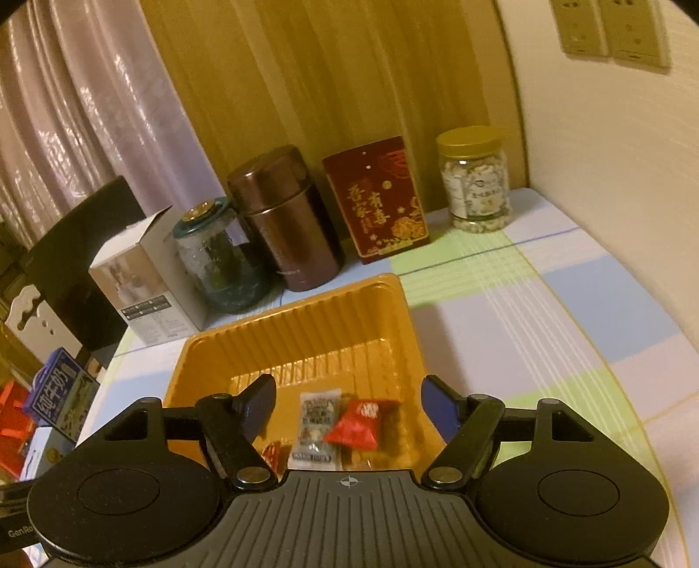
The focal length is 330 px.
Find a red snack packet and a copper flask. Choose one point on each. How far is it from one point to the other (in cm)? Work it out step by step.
Red snack packet: at (358, 431), depth ≈ 25.0 cm
Copper flask: at (273, 190), depth ≈ 38.8 cm
Gap across the image ≈ 26.6 cm
Depth gap = 38.8 − 25.0 = 13.8 cm
Distance = √(gap across the image² + depth gap²) = √(26.6² + 13.8²) = 30.0 cm
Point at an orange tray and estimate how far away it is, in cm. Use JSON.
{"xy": [350, 338], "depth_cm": 35.7}
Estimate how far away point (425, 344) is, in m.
0.33
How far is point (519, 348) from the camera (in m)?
0.29
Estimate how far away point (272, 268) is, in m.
0.48
